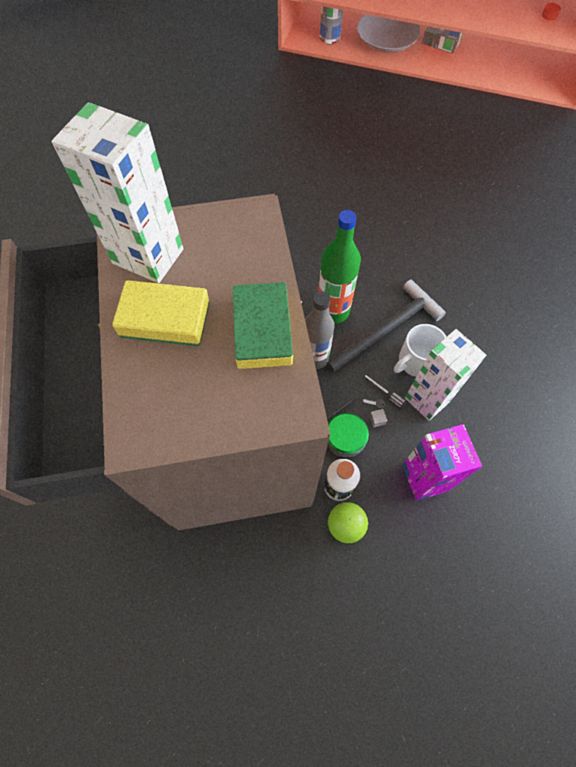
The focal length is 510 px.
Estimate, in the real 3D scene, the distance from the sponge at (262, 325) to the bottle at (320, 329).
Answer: about 359 millimetres
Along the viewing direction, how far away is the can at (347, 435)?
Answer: about 1011 millimetres
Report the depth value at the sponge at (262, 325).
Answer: about 621 millimetres
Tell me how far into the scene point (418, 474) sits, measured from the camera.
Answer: about 937 millimetres
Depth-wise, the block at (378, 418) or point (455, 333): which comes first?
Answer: point (455, 333)
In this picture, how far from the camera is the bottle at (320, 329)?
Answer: about 966 millimetres
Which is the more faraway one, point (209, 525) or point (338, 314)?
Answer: point (338, 314)
